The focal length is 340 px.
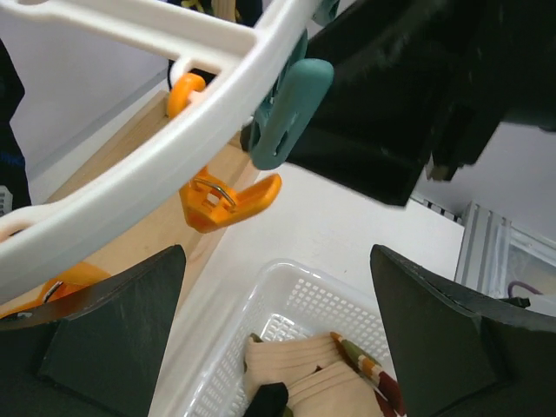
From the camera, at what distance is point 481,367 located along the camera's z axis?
0.065m

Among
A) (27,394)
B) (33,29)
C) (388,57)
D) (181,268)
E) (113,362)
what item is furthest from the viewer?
(33,29)

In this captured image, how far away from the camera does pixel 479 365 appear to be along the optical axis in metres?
0.065

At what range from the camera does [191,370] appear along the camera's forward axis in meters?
0.459

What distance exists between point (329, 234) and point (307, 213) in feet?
0.191

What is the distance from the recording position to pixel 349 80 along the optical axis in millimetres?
118

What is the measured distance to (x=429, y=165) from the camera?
0.439ft

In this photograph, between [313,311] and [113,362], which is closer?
[113,362]

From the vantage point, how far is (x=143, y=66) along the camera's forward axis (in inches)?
28.40

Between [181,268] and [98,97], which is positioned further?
[98,97]

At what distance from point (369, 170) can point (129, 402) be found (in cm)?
11.8

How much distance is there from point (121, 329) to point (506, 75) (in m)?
0.134

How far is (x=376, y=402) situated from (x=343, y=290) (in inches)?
5.77

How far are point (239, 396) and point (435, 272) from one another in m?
0.400

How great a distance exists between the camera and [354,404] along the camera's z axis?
1.411ft

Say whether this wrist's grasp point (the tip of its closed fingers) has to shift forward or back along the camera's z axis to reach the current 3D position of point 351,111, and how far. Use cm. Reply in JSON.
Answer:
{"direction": "back", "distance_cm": 2.3}

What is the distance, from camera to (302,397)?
1.435 ft

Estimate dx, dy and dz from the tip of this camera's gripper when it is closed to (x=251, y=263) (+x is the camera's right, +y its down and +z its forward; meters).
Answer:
(-0.026, 0.051, 0.405)

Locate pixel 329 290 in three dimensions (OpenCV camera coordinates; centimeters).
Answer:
(8.1, 9.0, 44.3)

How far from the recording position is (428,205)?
2.337 feet

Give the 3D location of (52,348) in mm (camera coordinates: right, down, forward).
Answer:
(-41, 24, 65)

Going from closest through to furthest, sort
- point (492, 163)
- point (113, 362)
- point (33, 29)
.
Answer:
point (113, 362), point (33, 29), point (492, 163)

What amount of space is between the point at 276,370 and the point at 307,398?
0.052m

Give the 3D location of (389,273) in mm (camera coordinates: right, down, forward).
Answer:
(44, 19, 122)

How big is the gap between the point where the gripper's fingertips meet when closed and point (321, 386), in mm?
363

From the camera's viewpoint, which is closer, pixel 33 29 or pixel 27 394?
pixel 27 394

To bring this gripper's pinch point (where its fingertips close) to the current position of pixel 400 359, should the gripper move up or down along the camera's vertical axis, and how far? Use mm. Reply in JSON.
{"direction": "down", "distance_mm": 28}
